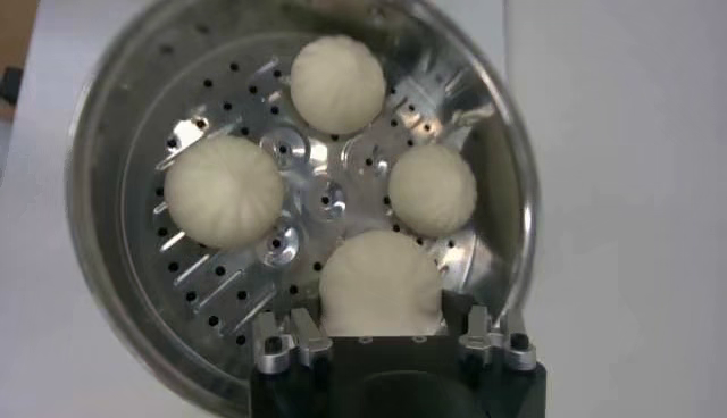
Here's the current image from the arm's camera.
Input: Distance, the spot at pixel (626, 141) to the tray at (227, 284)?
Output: Just about 17.9 inches.
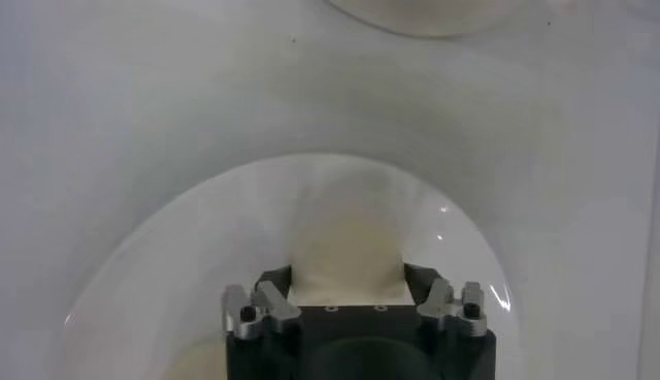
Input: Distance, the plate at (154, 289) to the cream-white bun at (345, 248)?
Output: Just about 4.9 inches.
